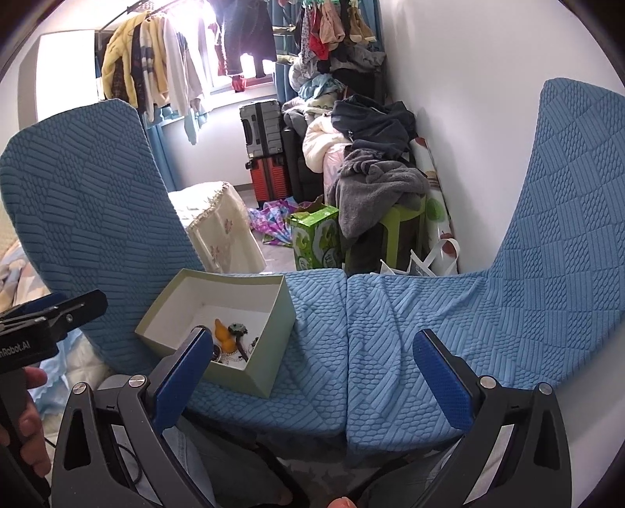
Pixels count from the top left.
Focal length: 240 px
Compared with the spot at pixel column 137, row 226, is the spot at pixel column 421, row 191 farther from the camera? Yep
In three-dimensional space, how far apart are the spot at pixel column 501, row 277 and the spot at pixel column 301, row 386? Roughly is fine. It's about 19 inches.
Which of the spot at pixel column 301, row 386 and the spot at pixel column 501, row 277 is the camera farther from? the spot at pixel column 501, row 277
Give the 3D distance separating the spot at pixel column 448, row 332 and the spot at pixel column 421, row 191. Roughly is fine. It's about 19 inches.
Between the spot at pixel column 188, row 165 and the spot at pixel column 448, row 332, which is at greater depth? I think the spot at pixel column 188, row 165.
depth of the spot at pixel column 358, row 345
Roughly is fine. Approximately 15 inches.
Checking: how far is the spot at pixel column 137, row 226 from the spot at pixel column 358, row 345? Roughly is fine. They're about 18 inches apart.
